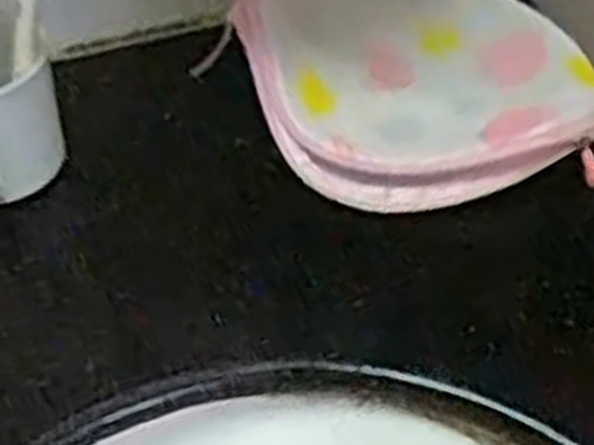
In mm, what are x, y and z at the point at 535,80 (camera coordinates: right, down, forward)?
(128, -76, 632)

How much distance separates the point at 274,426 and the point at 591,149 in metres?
0.214

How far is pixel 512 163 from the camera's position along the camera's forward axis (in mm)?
589

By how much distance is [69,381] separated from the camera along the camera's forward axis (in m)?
0.544

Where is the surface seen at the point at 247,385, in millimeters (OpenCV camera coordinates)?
(-23, 76, 531)

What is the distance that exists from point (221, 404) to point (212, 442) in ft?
0.160

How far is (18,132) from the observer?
1.920 feet

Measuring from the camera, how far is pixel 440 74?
0.650 m

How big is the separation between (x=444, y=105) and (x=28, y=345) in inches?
9.99

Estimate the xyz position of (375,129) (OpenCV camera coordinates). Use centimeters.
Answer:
(4.1, -4.8, 61.3)

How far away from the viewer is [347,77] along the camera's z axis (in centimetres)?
63.4

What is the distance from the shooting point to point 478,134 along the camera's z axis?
603mm

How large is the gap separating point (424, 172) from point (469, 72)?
3.37 inches

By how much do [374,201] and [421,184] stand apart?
0.083ft

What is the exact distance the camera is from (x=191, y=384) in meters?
0.527

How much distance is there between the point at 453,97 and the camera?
0.633 meters

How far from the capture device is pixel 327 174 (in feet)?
1.966
